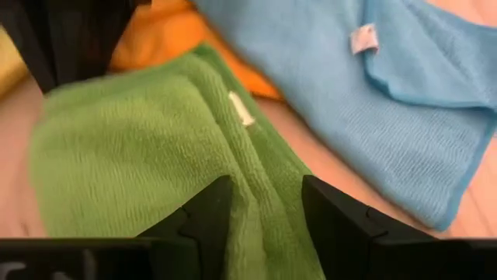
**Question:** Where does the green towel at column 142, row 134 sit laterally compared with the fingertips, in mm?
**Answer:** 59 mm left

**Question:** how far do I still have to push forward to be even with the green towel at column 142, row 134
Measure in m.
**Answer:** 0.012 m

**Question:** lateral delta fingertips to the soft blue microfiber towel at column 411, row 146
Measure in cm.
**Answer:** 9.3 cm right

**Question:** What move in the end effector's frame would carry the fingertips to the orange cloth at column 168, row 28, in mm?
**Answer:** 65 mm left, 67 mm up, 88 mm forward

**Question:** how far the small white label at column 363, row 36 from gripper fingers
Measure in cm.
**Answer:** 14.2 cm

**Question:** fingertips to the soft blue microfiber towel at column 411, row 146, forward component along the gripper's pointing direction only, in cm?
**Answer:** 5.4 cm

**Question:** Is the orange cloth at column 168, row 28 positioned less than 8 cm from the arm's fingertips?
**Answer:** no

